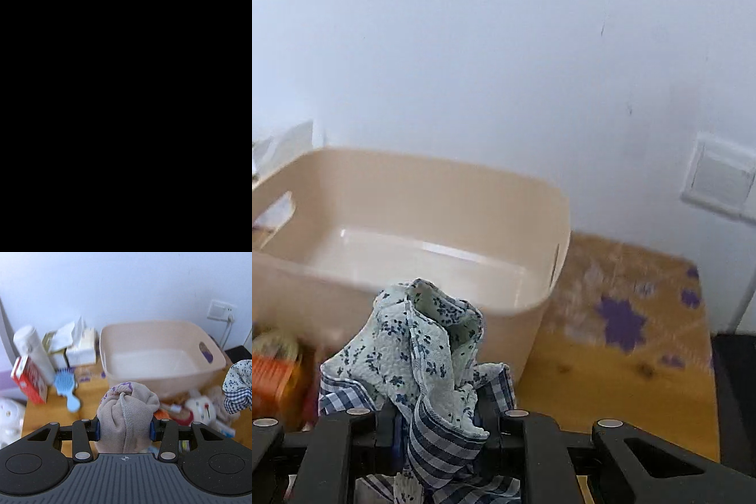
Q: I'd like the distance from the camera to pixel (481, 427). Report lengths in centimetres. Number only.
A: 9.9
Q: I'd like the distance from the camera to the beige plastic bin near (396, 239). Report lengths in centimetres. Number only.
A: 50.0
Q: I'd like the distance from the camera to the orange packet near (259, 379). Report lengths in centimetres. Number only.
A: 27.6
Q: I'd like the distance from the camera to pixel (499, 277). Report lengths in centimetres. Number only.
A: 47.1
Q: I'd like the distance from the camera to pixel (291, 252). Report lengths in centimetres. Number only.
A: 43.3
Q: I'd like the distance from the camera to pixel (387, 329). Report lengths in centimetres. Number only.
A: 11.6
Q: I want to know how far pixel (642, 258) is from the camera. Report lengths in centimetres. Number only.
A: 54.3
